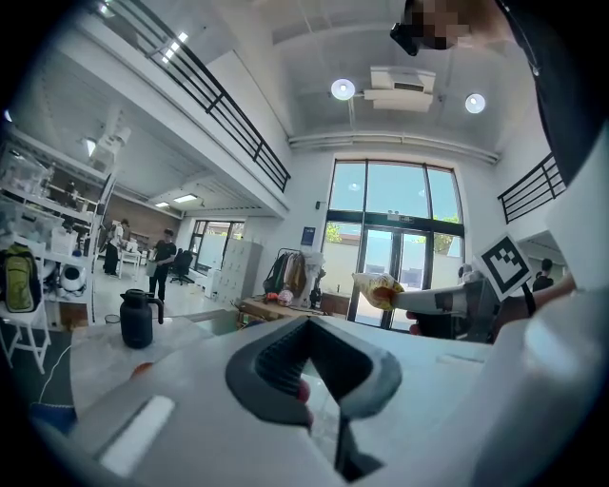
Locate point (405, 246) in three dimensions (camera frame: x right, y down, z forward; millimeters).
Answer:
(2284, 27, 2913)

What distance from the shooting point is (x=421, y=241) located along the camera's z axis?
9.210 ft

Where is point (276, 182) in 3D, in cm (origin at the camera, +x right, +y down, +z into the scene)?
(-75.2, -162.2, 344.9)

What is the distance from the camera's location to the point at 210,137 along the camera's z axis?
1.46 meters

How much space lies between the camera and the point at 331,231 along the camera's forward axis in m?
3.48

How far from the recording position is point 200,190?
10.200ft

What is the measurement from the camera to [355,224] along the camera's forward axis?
10.935 ft

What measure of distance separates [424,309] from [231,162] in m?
2.59

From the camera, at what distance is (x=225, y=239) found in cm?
456.4

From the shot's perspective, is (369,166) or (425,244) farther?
(369,166)

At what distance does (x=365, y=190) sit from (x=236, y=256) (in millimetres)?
3679

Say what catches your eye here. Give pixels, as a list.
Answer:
- black jug (138, 318)
- packet (380, 287)

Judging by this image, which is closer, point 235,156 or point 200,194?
point 235,156

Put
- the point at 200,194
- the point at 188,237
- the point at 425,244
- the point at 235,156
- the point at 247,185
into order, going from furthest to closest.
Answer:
1. the point at 188,237
2. the point at 200,194
3. the point at 425,244
4. the point at 247,185
5. the point at 235,156

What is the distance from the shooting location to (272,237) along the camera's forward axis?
3708 millimetres

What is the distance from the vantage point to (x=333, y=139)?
10.971 feet

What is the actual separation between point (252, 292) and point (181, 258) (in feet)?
10.38

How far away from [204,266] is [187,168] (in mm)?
3689
